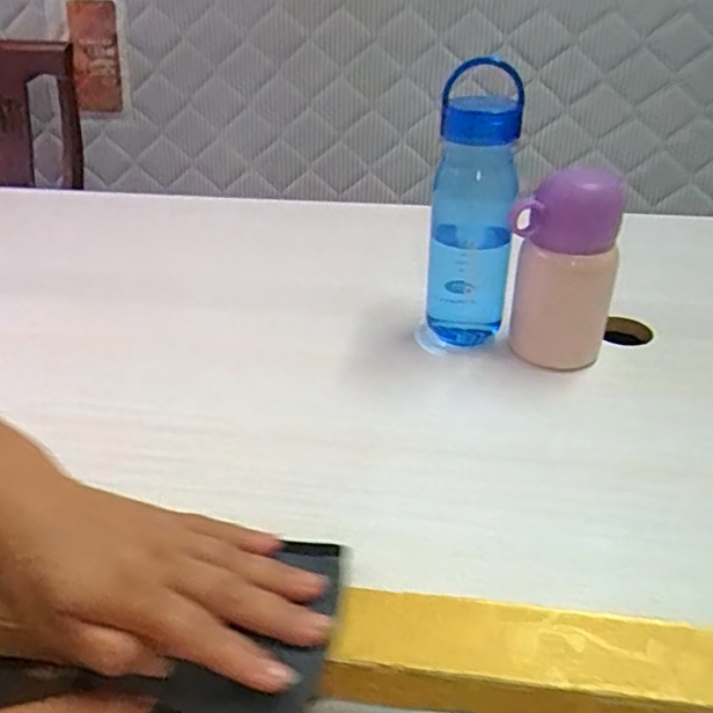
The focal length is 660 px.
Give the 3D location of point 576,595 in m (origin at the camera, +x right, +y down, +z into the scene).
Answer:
(0.119, 0.129, 0.355)

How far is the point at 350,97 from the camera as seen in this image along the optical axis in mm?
1663

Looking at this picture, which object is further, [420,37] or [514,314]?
[420,37]

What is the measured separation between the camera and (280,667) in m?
0.31

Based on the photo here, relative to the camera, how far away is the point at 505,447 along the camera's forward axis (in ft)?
1.51

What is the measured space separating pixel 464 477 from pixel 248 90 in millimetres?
1469

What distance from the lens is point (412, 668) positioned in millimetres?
320

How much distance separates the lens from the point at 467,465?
44.4cm

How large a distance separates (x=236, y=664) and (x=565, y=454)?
0.844 ft

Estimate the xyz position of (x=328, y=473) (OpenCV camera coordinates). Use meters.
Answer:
(-0.019, 0.078, 0.439)

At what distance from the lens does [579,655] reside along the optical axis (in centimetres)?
32.4

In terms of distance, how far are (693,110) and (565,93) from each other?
1.013 feet

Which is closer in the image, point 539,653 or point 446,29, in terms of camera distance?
point 539,653

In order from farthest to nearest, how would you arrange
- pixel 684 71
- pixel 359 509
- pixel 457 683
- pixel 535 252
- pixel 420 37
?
pixel 420 37
pixel 684 71
pixel 535 252
pixel 359 509
pixel 457 683

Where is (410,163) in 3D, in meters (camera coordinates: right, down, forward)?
(0.136, -0.487, 1.667)

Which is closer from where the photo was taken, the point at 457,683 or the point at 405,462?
the point at 457,683

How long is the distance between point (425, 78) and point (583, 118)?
0.41 metres

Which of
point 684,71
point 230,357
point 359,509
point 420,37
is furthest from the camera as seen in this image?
point 420,37

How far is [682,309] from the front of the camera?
0.64 metres

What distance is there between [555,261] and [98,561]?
38.0 cm

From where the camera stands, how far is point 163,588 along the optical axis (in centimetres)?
32.4

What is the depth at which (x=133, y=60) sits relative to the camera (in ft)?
5.47
